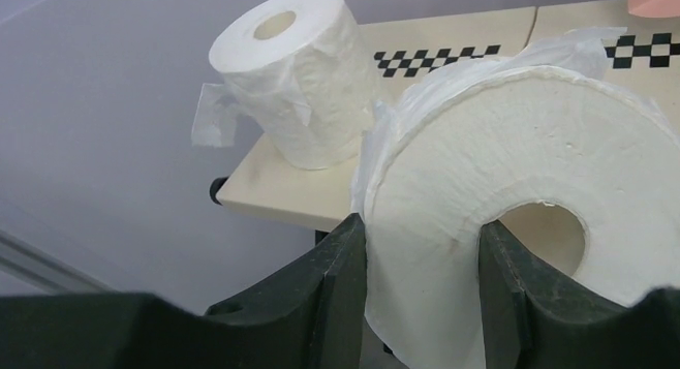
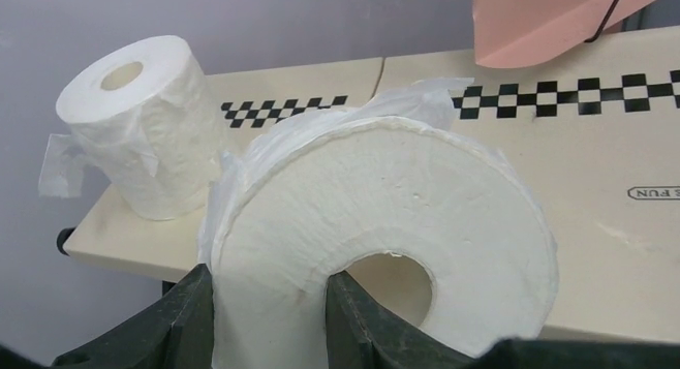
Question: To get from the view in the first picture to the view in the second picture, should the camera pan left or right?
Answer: Right

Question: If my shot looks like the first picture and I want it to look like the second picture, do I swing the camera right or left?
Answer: Right

